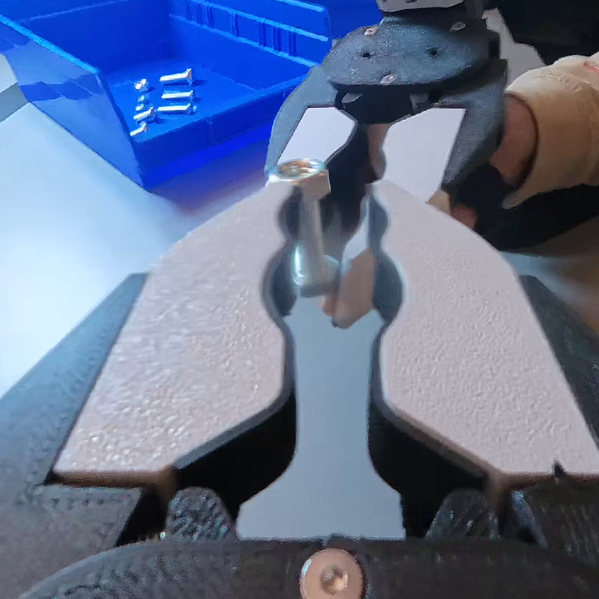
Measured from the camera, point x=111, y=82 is 0.593 meters away.
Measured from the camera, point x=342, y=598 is 0.057 meters away.
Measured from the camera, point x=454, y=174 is 0.171 meters away.
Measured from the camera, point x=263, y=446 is 0.075 meters away.
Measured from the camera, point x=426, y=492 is 0.076 meters away.
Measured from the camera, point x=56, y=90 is 0.449 meters away.
